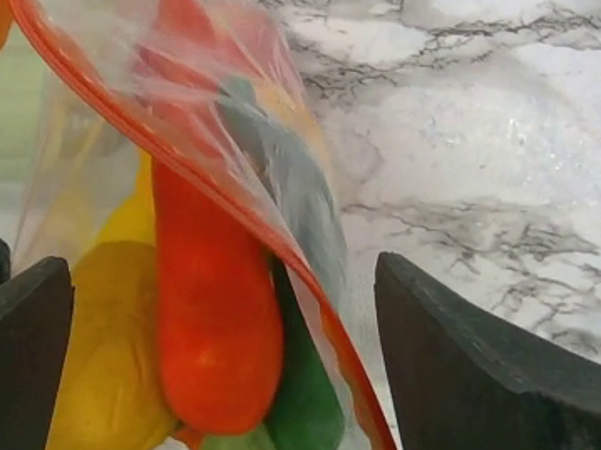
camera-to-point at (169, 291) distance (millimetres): 205
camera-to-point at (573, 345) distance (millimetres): 371
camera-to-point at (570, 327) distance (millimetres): 370
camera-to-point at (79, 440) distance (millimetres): 213
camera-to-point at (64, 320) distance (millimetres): 140
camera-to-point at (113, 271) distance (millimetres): 228
